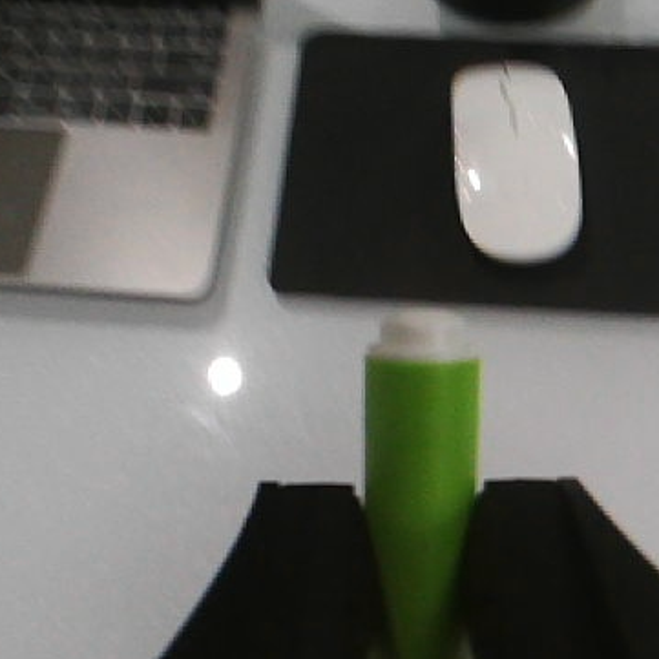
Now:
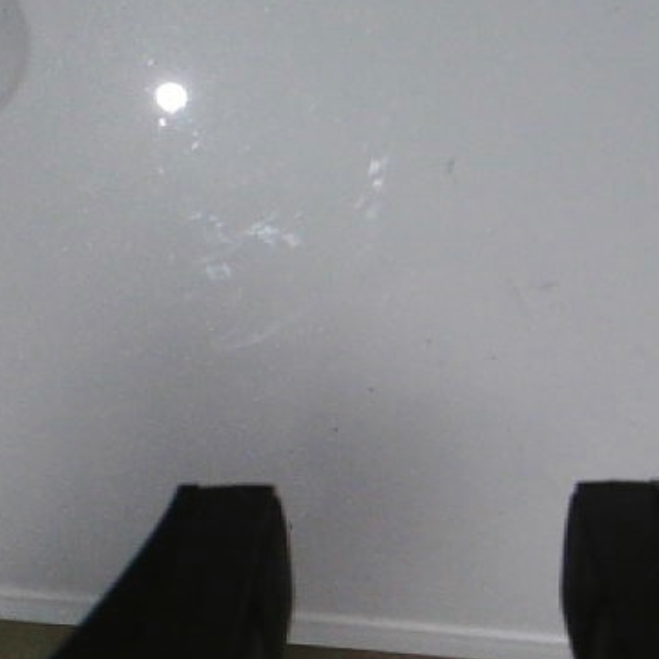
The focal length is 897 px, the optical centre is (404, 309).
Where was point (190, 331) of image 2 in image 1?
out of view
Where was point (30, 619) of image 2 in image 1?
out of view
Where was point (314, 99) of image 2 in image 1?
out of view
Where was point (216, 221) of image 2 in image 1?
out of view
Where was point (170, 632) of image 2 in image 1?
on the gripper
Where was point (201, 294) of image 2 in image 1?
out of view
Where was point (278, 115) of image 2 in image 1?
out of view
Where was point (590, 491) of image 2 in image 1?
on the gripper
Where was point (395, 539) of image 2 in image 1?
out of view
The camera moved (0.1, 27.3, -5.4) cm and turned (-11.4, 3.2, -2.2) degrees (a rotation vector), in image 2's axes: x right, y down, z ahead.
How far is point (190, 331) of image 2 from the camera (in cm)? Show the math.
In image 1: out of view, so can't triangulate
Depth ≈ 33.4 cm
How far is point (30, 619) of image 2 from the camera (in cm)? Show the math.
In image 1: out of view, so can't triangulate
Depth ≈ 30.0 cm
